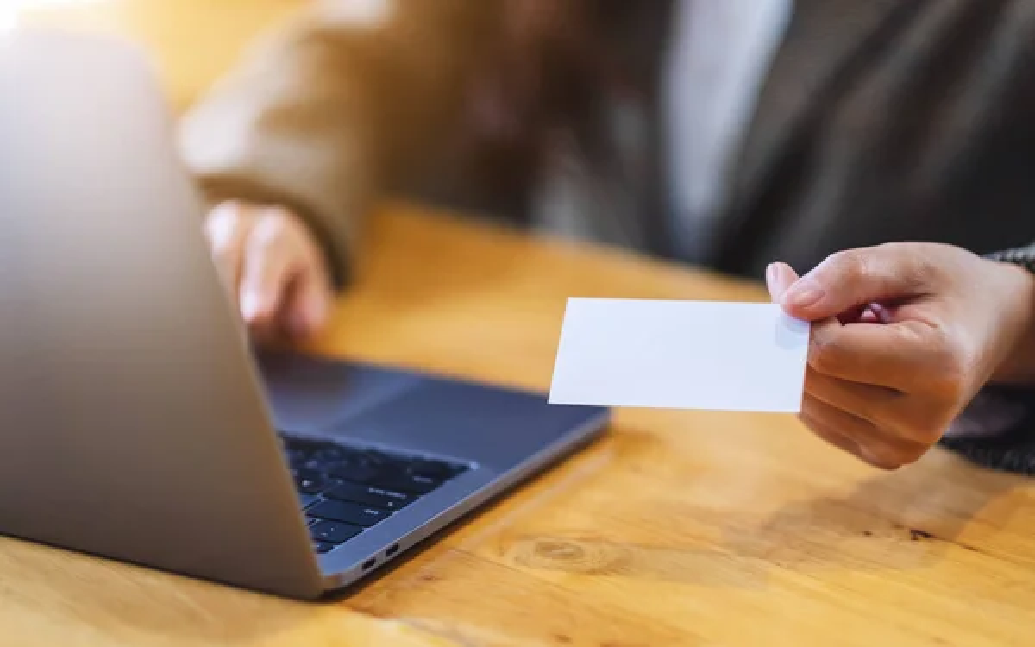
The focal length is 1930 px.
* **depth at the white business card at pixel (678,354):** 670 mm
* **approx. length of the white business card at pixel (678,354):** 86 mm
